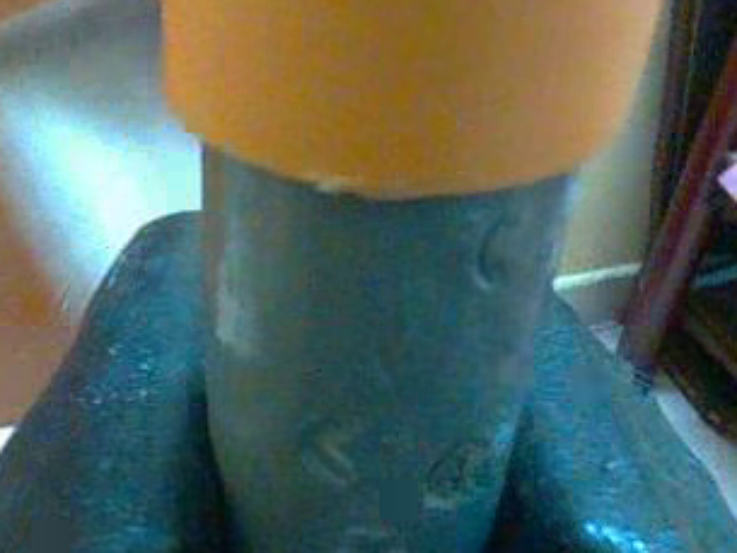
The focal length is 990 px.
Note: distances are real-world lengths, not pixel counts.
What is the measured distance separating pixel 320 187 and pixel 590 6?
0.02 m

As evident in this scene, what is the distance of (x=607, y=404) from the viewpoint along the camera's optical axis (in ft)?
0.23

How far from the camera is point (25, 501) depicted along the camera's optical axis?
60mm

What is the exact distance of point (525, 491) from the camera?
0.215ft

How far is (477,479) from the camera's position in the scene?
0.06 m

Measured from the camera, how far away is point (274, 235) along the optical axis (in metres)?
0.06

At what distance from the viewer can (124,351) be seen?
0.07 metres

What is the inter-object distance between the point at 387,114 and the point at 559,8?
11 mm

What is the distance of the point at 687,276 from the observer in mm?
1030

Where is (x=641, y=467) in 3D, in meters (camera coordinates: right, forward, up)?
(0.017, 0.066, -0.012)

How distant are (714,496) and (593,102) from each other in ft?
0.09

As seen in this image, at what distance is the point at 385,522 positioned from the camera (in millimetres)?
62

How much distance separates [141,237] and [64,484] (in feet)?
0.09

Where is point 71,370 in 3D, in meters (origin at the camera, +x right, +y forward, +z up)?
(-0.021, 0.068, -0.007)

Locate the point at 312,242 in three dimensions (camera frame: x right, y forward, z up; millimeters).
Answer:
(-3, 58, 2)

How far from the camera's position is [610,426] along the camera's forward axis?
0.07m
